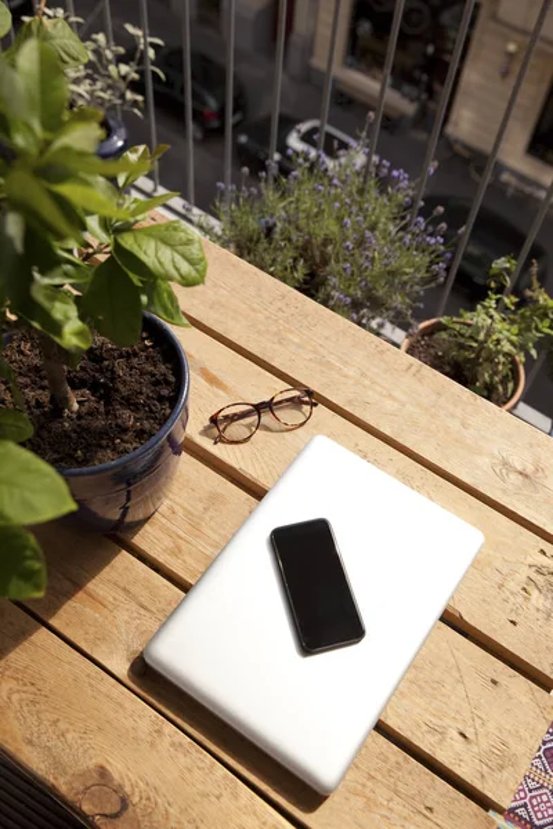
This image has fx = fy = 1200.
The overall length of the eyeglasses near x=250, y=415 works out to 112 millimeters.
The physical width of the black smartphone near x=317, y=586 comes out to 60 millimeters.
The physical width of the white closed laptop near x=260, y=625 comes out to 281 millimeters.
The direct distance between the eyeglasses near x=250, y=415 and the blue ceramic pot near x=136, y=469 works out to 233 millimeters.
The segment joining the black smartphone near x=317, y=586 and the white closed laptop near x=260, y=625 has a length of 68 millimeters.
